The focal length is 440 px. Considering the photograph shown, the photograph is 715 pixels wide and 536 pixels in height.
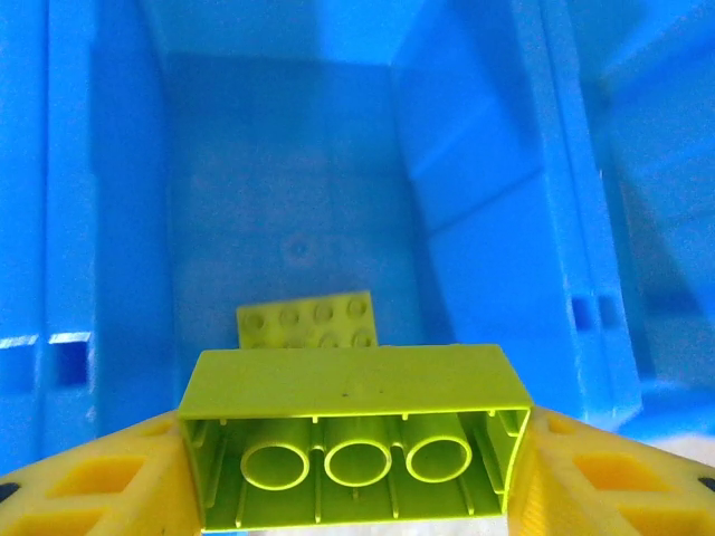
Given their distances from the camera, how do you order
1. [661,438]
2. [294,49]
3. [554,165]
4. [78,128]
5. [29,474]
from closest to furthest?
[29,474] → [78,128] → [554,165] → [661,438] → [294,49]

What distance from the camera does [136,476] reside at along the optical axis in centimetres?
6.4

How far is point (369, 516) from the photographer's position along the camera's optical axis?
0.085m

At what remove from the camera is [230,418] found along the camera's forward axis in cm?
7.5

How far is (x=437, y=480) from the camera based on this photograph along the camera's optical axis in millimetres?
84

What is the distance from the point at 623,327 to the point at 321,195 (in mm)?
154

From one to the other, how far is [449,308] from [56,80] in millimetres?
171

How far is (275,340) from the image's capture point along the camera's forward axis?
0.651 feet

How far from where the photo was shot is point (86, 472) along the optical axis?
0.227 feet

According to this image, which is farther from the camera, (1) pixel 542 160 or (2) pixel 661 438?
(2) pixel 661 438

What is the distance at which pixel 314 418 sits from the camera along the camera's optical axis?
7.6 centimetres

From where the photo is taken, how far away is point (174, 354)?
201 millimetres

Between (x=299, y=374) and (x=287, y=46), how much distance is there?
20.7 cm

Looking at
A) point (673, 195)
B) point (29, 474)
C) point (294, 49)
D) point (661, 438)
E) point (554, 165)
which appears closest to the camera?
point (29, 474)

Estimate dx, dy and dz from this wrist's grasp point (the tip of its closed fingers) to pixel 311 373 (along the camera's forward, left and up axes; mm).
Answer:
(-9, 8, 15)

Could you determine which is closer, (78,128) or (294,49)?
(78,128)

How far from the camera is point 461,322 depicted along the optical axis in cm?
20.0

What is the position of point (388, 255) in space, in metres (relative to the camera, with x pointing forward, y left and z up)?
(0.239, -0.020, 0.008)

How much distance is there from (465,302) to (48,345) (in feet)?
0.506

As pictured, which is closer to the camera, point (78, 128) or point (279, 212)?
point (78, 128)

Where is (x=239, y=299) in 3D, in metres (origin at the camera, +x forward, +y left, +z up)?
(0.216, 0.055, -0.015)

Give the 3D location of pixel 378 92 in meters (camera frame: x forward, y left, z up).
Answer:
(0.255, -0.016, 0.104)

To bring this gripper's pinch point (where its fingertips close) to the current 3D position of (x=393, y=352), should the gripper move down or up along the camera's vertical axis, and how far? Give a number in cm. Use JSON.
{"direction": "up", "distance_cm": 1.8}

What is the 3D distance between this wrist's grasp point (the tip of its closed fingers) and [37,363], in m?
0.073

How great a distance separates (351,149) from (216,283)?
10.4 cm

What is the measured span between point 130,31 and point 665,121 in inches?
11.43

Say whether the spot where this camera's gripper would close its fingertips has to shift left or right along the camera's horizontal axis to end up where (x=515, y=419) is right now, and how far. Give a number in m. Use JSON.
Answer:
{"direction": "right", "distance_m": 0.030}
